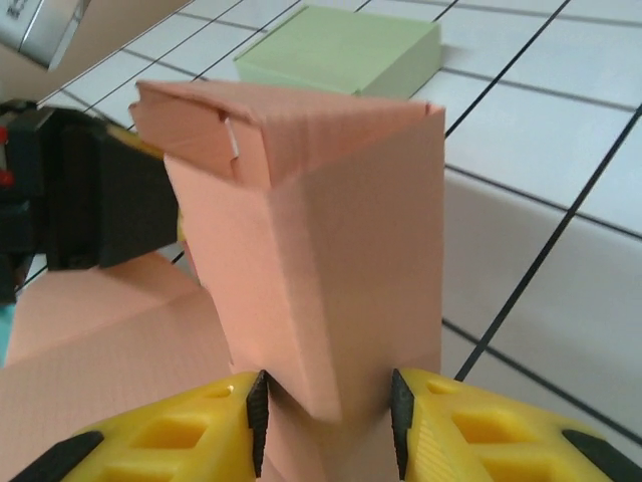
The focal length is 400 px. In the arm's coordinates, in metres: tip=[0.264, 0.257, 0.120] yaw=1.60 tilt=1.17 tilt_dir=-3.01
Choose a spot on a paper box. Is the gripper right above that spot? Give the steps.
Paper box: at (288, 253)
Spot straight below the gripper: (329, 391)
Offset right in the picture ≈ 0.003 m
Offset up in the picture ≈ 0.010 m
Picture right, in the arm's axes = (cos(yaw), sin(yaw)) = (cos(1.60), sin(1.60)) = (-0.029, 1.000)
Picture up, in the arm's axes = (-sin(yaw), cos(yaw)) = (-1.000, -0.029)
Move = offset right × picture right + offset up × picture up = 0.003 × (-0.029, 1.000) + 0.010 × (-1.000, -0.029) = (-0.010, 0.003) m
New position = tip + move = (0.264, 0.257) + (-0.010, 0.003) = (0.254, 0.260) m
Distance to move = √((-0.010)² + 0.003²) = 0.010 m
Lined up (within 0.02 m)? 0.010 < 0.02, so yes
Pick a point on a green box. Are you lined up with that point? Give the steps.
Green box: at (326, 49)
Spot straight below the gripper: (329, 391)
Offset right in the picture ≈ -0.007 m
Offset up in the picture ≈ 0.300 m
Picture right, in the arm's axes = (cos(yaw), sin(yaw)) = (cos(1.60), sin(1.60)) = (-0.029, 1.000)
Picture up, in the arm's axes = (-sin(yaw), cos(yaw)) = (-1.000, -0.029)
Move = offset right × picture right + offset up × picture up = -0.007 × (-0.029, 1.000) + 0.300 × (-1.000, -0.029) = (-0.300, -0.016) m
New position = tip + move = (0.264, 0.257) + (-0.300, -0.016) = (-0.036, 0.241) m
Distance to move = √((-0.300)² + (-0.016)²) = 0.300 m
Lined up (within 0.02 m)? 0.300 ≥ 0.02, so no
